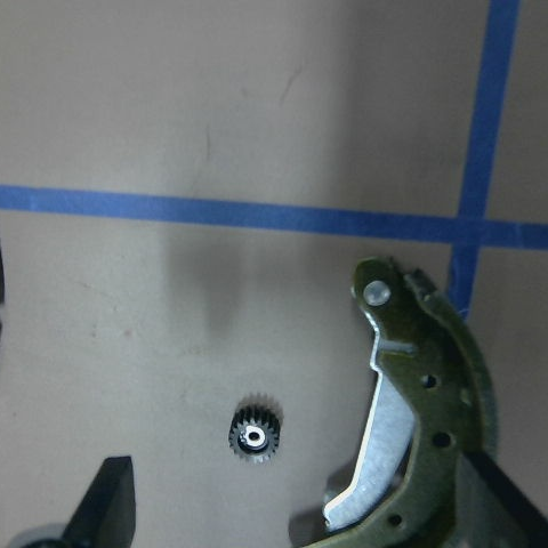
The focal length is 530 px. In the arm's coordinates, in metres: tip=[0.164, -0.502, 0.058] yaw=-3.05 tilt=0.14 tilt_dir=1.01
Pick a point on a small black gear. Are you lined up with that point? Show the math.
Small black gear: pixel (256, 427)
Spot straight below the gripper: (294, 378)
Gap right in the image ≈ -0.017 m
Gap up in the image ≈ -0.020 m
Image right, in the arm's axes = (cos(yaw), sin(yaw)) = (cos(-3.05), sin(-3.05)) = (-0.996, -0.091)
Image up, in the arm's axes = (-sin(yaw), cos(yaw)) = (0.091, -0.996)
Move = gap right × image right + gap up × image up = -0.017 × (-0.996, -0.091) + (-0.020) × (0.091, -0.996) = (0.015, 0.021) m
New position = tip + move = (0.164, -0.502) + (0.015, 0.021) = (0.179, -0.481) m
Distance to move = √(0.015² + 0.021²) = 0.026 m
Lined up (within 0.02 m)? 0.026 ≥ 0.02, so no
